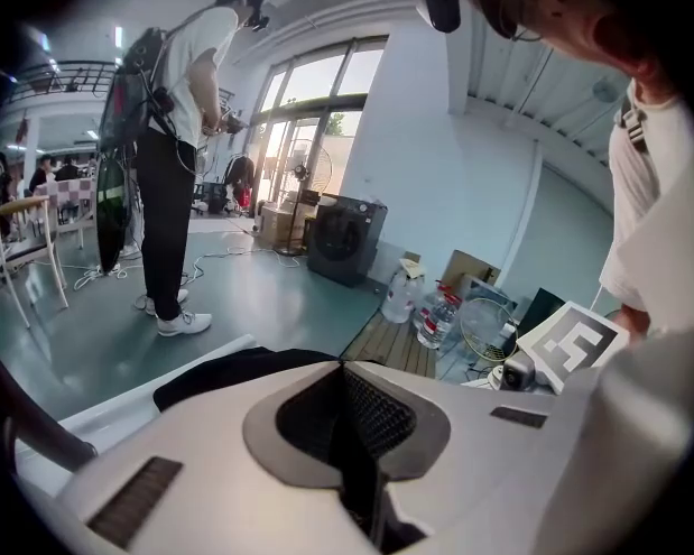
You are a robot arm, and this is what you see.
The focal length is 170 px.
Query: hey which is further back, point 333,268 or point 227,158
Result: point 227,158
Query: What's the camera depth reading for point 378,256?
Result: approximately 2.11 metres
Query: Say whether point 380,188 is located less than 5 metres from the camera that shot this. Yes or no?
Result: yes
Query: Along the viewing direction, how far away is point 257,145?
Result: approximately 3.24 metres
